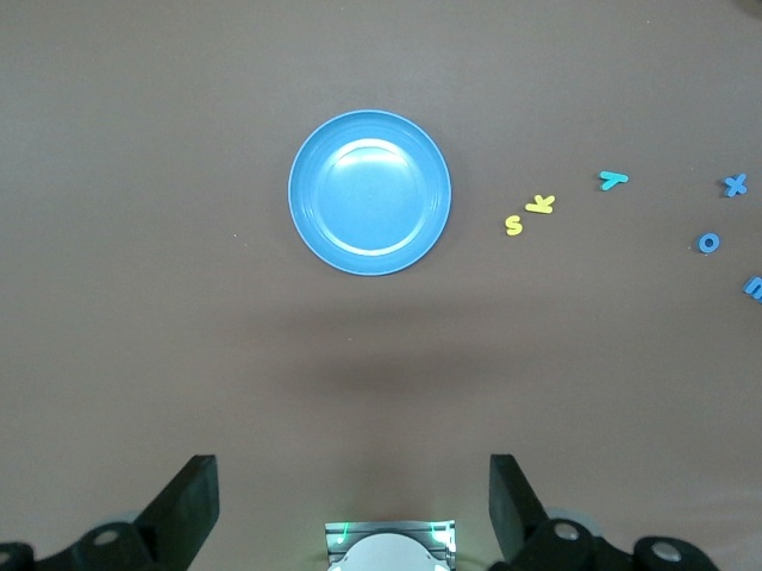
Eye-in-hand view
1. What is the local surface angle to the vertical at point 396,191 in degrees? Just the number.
89
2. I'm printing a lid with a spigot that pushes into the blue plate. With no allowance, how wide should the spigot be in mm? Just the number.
186
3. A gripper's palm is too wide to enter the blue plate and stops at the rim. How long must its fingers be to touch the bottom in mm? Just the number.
16
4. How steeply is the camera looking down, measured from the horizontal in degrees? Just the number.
78
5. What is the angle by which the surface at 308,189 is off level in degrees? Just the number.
21
